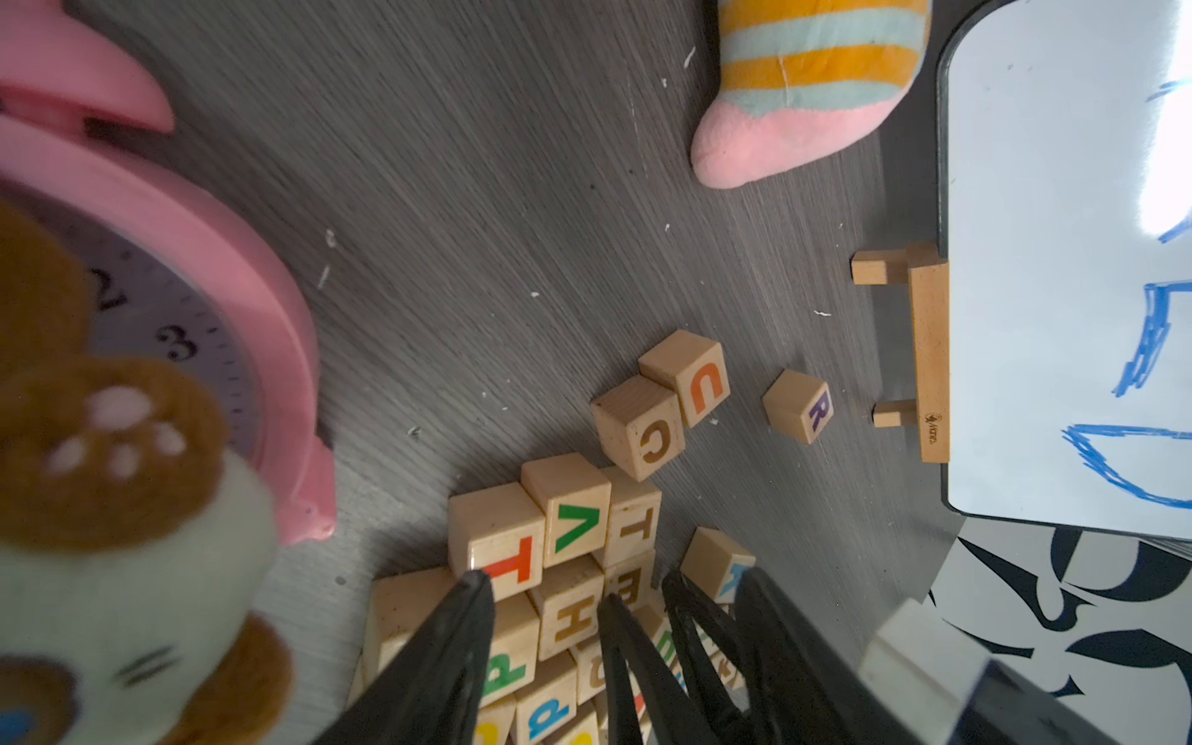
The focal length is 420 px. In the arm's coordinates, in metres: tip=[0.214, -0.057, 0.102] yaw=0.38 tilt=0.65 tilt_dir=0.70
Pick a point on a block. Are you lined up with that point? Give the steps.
Block: pixel (685, 363)
Where the gripper would land, going straight down: (472, 443)
Error right in the image ≈ 0.088 m
Error up in the image ≈ 0.022 m
Image right, in the arm's axes = (cos(yaw), sin(yaw)) = (cos(0.38), sin(0.38)) = (0.929, 0.371)
Image up, in the arm's axes = (-sin(yaw), cos(yaw)) = (-0.371, 0.929)
Move = error right * image right + error up * image up = 0.088 * (0.929, 0.371) + 0.022 * (-0.371, 0.929) = (0.074, 0.053) m
New position = tip + move = (0.214, -0.057) + (0.074, 0.053) = (0.288, -0.004) m
Distance to move = sqrt(0.074^2 + 0.053^2) = 0.091 m
Lined up (within 0.02 m)? 0.091 >= 0.02, so no
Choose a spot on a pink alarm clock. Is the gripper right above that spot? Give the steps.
Pink alarm clock: pixel (242, 319)
Where the gripper would land, going straight down: (472, 443)
Error right in the image ≈ -0.056 m
Error up in the image ≈ 0.058 m
Image right, in the arm's axes = (cos(yaw), sin(yaw)) = (cos(0.38), sin(0.38)) = (0.929, 0.371)
Image up, in the arm's axes = (-sin(yaw), cos(yaw)) = (-0.371, 0.929)
Move = error right * image right + error up * image up = -0.056 * (0.929, 0.371) + 0.058 * (-0.371, 0.929) = (-0.074, 0.033) m
New position = tip + move = (0.214, -0.057) + (-0.074, 0.033) = (0.140, -0.024) m
Distance to move = sqrt((-0.074)^2 + 0.033^2) = 0.081 m
Lined up (within 0.02 m)? 0.081 >= 0.02, so no
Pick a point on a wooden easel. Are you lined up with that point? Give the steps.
Wooden easel: pixel (912, 265)
Where the gripper would land, going straight down: (472, 443)
Error right in the image ≈ 0.262 m
Error up in the image ≈ 0.056 m
Image right, in the arm's axes = (cos(yaw), sin(yaw)) = (cos(0.38), sin(0.38)) = (0.929, 0.371)
Image up, in the arm's axes = (-sin(yaw), cos(yaw)) = (-0.371, 0.929)
Move = error right * image right + error up * image up = 0.262 * (0.929, 0.371) + 0.056 * (-0.371, 0.929) = (0.223, 0.149) m
New position = tip + move = (0.214, -0.057) + (0.223, 0.149) = (0.437, 0.092) m
Distance to move = sqrt(0.223^2 + 0.149^2) = 0.268 m
Lined up (within 0.02 m)? 0.268 >= 0.02, so no
